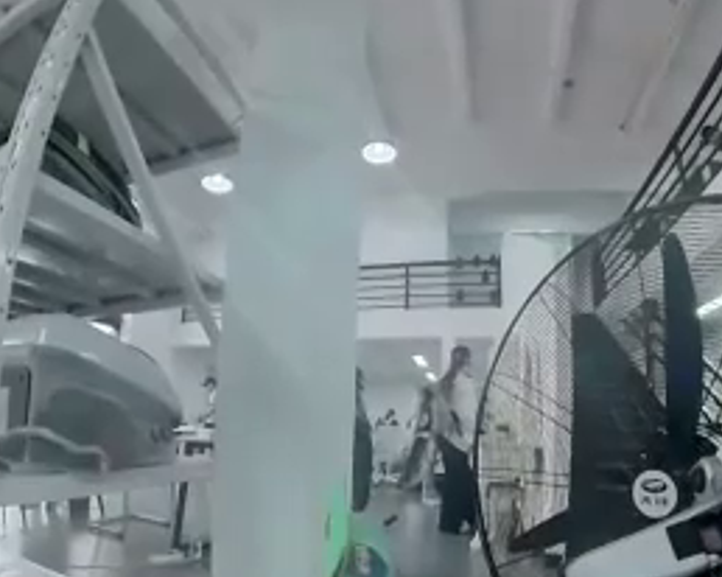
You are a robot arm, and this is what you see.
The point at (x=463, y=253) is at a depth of 611 centimeters.
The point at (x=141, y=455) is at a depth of 65 centimeters.
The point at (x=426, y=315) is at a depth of 584 centimeters.
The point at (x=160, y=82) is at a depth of 94 centimeters.
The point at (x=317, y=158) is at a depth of 91 centimeters.
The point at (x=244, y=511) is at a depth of 70 centimeters.
